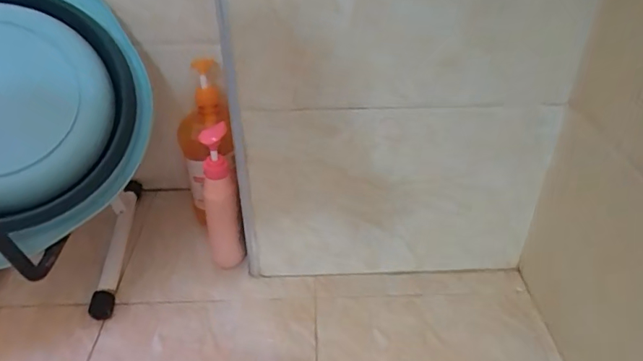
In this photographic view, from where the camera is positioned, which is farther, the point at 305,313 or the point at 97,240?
the point at 97,240

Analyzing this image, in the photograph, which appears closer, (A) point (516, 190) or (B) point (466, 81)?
(B) point (466, 81)

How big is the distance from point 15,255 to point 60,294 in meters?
0.188

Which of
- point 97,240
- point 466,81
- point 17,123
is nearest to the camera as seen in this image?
point 466,81

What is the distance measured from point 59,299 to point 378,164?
0.506 meters

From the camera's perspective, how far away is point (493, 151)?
2.042ft

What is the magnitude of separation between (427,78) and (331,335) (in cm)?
35.8

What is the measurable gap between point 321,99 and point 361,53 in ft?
0.245

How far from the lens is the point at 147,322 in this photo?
675 millimetres

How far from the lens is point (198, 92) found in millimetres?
750

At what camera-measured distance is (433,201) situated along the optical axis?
2.139 feet

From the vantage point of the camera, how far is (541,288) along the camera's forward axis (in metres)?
0.679

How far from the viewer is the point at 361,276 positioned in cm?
74.0

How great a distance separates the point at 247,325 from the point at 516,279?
402 mm

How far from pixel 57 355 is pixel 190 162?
0.319 meters

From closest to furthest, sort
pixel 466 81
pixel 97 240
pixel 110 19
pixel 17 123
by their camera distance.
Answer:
pixel 466 81 < pixel 17 123 < pixel 110 19 < pixel 97 240

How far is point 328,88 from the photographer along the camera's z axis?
1.806 feet

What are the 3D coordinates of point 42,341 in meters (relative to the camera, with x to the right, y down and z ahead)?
(-0.379, 0.219, 0.654)

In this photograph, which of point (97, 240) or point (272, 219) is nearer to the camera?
point (272, 219)

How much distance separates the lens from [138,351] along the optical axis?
631 mm

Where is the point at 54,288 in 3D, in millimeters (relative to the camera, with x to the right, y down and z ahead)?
(-401, 162, 725)

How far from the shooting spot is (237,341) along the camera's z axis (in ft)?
2.103

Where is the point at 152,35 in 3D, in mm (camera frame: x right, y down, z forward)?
(-263, -225, 749)
